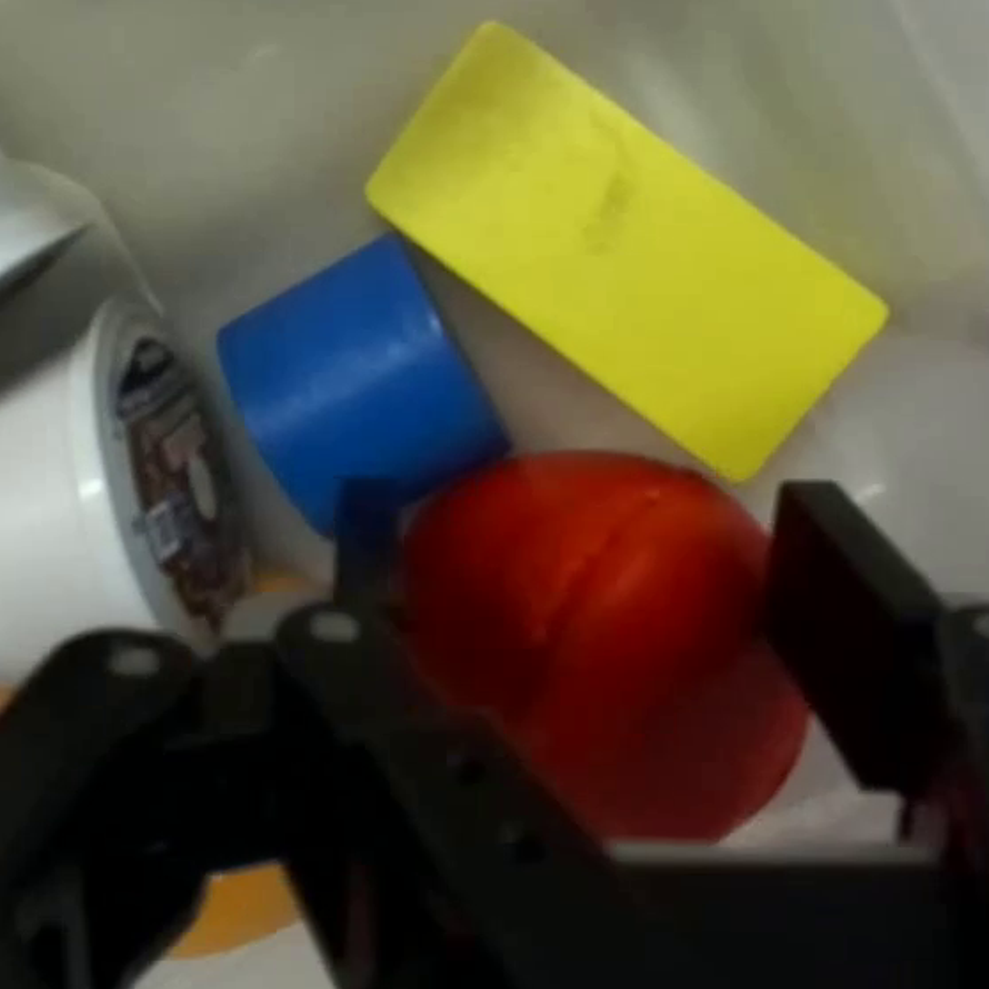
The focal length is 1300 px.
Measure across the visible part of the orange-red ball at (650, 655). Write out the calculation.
True span ≈ 6.0 cm
Opposite edges: (463, 481), (785, 780)
Span in pixels = sqrt((785 - 463)^2 + (780 - 481)^2) = 439 px
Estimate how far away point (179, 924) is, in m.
0.119
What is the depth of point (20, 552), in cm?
14.6
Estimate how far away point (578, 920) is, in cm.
7.9
